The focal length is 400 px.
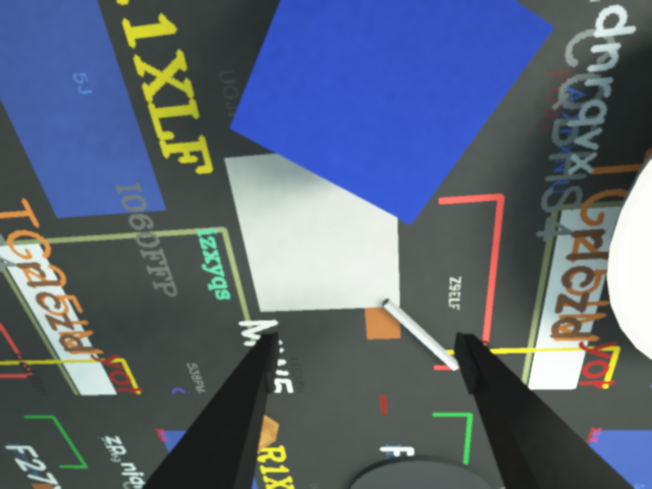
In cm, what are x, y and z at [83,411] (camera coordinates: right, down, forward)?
(-15.2, 10.4, 24.9)

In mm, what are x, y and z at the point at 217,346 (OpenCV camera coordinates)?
(-58, 55, 213)

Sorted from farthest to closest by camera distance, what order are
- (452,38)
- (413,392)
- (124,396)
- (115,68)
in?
1. (124,396)
2. (413,392)
3. (115,68)
4. (452,38)

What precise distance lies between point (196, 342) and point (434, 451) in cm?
15.6

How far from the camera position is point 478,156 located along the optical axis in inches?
6.02

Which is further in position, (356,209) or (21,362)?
(21,362)

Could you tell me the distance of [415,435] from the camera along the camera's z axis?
235 millimetres

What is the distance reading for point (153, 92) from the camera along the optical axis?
151 millimetres

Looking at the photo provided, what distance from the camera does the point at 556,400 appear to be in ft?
0.697

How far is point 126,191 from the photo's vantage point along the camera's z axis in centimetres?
17.2

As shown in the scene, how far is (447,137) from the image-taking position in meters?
0.097

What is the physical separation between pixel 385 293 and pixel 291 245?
5.0 cm

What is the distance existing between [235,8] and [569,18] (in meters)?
0.110

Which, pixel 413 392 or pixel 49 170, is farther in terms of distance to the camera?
pixel 413 392

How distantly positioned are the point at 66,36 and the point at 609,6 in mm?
185

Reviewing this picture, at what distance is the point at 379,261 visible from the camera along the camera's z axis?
0.179 metres

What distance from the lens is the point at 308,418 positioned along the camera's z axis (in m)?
0.235
